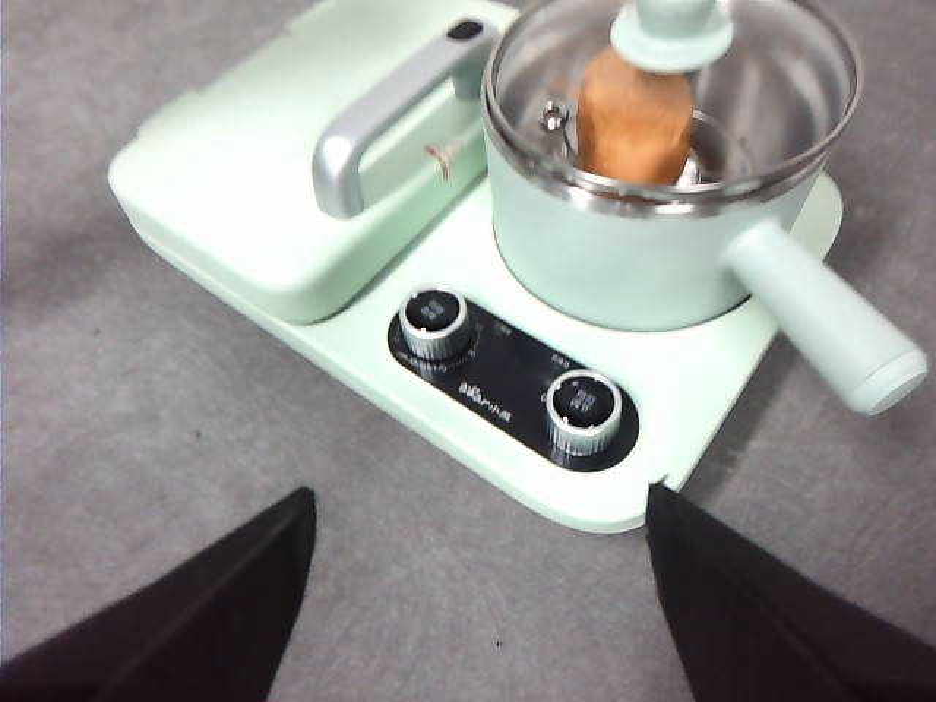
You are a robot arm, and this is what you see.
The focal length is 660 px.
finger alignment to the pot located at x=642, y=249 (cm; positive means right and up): 6.8, 1.1
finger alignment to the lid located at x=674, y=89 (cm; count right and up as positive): 8.5, 7.3
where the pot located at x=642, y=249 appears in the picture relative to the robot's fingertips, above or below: above
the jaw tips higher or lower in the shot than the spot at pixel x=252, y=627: higher
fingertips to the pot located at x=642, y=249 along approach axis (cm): 16.9
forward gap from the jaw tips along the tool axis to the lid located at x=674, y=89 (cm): 20.9
